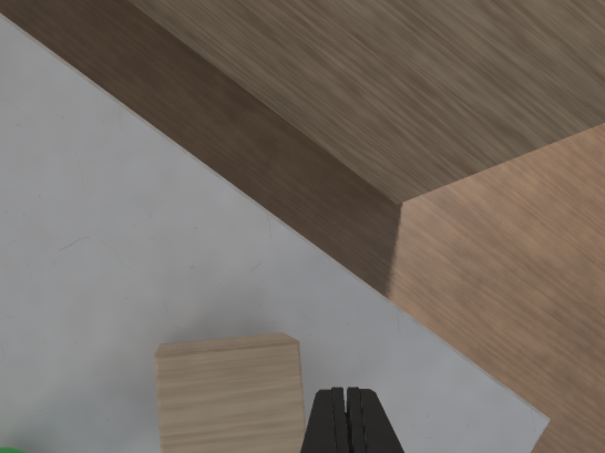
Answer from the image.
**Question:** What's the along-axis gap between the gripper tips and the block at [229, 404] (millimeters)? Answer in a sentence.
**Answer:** Looking down the gripper's axis, the fingertips are behind the block at [229, 404] by 101 millimetres.

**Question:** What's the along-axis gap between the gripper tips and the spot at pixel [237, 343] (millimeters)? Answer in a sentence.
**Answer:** Looking down the gripper's axis, the fingertips are behind the spot at pixel [237, 343] by 126 millimetres.

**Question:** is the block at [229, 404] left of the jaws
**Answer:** yep

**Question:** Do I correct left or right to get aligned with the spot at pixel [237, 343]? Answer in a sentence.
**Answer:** Measured against the claw, the spot at pixel [237, 343] lies left.

